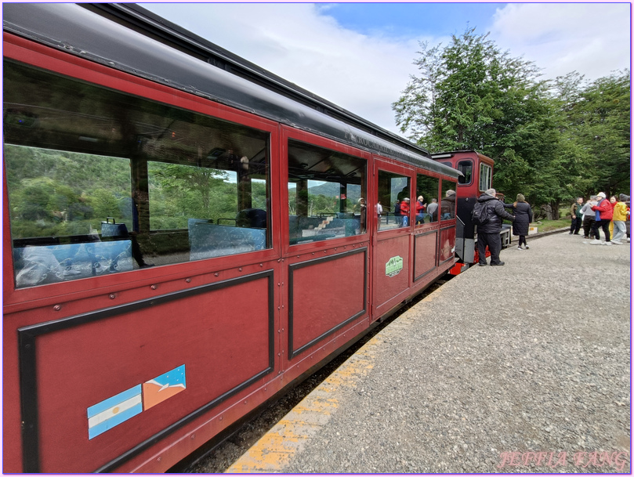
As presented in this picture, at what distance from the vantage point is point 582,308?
420cm

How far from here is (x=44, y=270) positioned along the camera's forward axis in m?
1.19

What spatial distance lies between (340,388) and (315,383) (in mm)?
404

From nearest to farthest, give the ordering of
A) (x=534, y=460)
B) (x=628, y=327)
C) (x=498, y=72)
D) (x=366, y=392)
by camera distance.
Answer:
1. (x=534, y=460)
2. (x=366, y=392)
3. (x=628, y=327)
4. (x=498, y=72)

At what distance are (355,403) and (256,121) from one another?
200 centimetres

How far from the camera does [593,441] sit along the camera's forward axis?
1933mm

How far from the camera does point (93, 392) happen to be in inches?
49.7

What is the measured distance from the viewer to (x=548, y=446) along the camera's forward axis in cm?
190

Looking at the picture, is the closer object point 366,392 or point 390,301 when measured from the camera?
point 366,392

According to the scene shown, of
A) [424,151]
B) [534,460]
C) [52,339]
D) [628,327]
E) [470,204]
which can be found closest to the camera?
[52,339]

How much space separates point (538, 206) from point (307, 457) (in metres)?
24.5

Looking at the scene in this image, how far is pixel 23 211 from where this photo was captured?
1.15 m

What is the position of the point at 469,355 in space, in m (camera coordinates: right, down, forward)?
(1.41, 1.09, 2.95)

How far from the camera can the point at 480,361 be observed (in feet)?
9.37

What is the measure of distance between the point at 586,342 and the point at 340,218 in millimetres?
2812

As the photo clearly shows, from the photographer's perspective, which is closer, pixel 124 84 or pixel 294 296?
pixel 124 84

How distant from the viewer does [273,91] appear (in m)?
2.29

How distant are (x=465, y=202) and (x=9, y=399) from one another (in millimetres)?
8059

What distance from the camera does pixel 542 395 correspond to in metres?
2.37

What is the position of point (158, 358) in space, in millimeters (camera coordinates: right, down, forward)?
(-723, 548, 1458)

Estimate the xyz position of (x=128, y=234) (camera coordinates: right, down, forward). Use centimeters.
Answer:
(-133, -3, 225)

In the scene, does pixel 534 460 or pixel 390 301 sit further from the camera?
pixel 390 301

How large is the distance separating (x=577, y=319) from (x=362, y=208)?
10.1 feet
